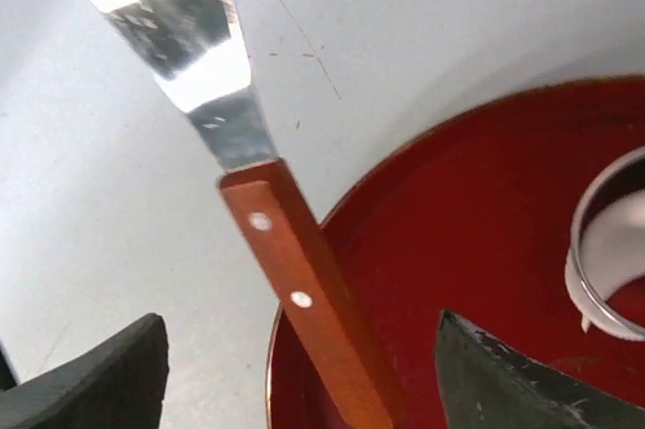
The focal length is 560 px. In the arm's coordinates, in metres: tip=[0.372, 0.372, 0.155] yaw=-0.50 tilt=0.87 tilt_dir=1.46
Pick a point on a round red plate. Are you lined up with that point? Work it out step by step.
Round red plate: pixel (450, 225)
Where the gripper would land, going straight down: (332, 309)
Gap right in the picture ≈ 0.017 m
Gap up in the picture ≈ 0.023 m
Picture right, in the arm's axes = (cos(yaw), sin(yaw)) = (cos(-0.50), sin(-0.50)) = (0.878, -0.479)
Picture up, in the arm's axes = (-sin(yaw), cos(yaw)) = (0.479, 0.878)
Move = gap right · picture right + gap up · picture up = 0.017 · (0.878, -0.479) + 0.023 · (0.479, 0.878) = (0.026, 0.012) m
Goal = tip + move = (0.372, 0.372) + (0.026, 0.012) = (0.398, 0.384) m
Distance to move = √(0.026² + 0.012²) = 0.029 m
Lined up (within 0.02 m)? 0.029 ≥ 0.02, so no
